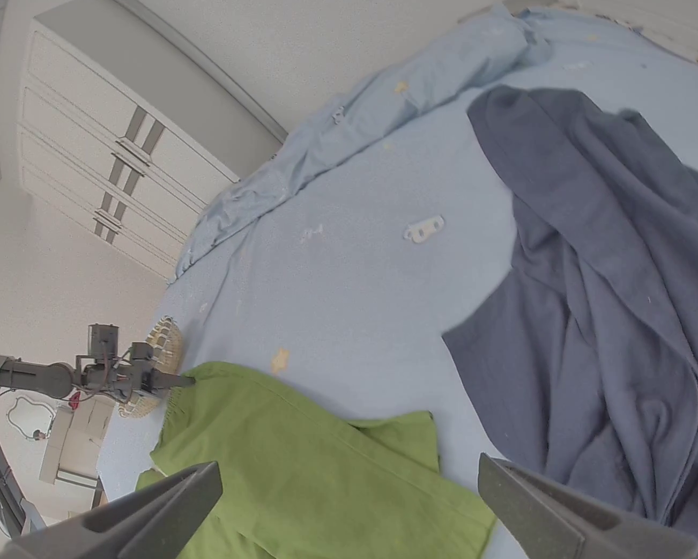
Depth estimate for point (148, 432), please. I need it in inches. 19.9 in
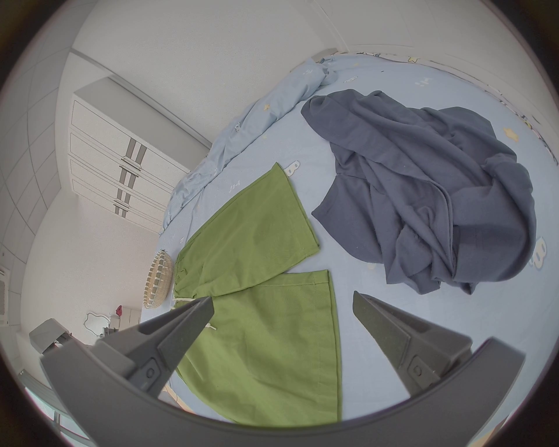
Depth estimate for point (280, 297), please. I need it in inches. 8.1 in
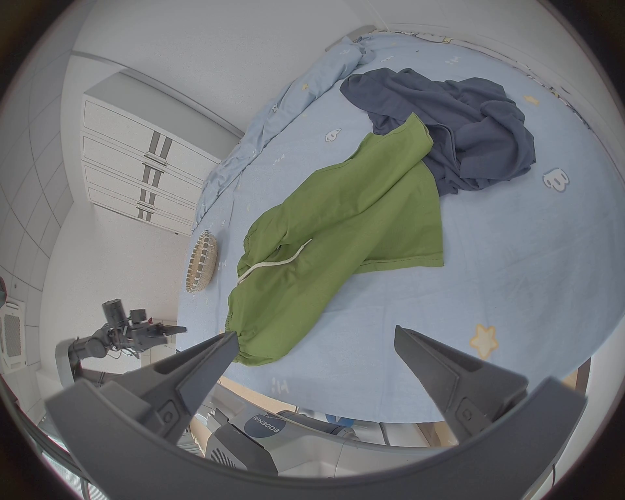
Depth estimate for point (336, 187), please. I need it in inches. 9.6 in
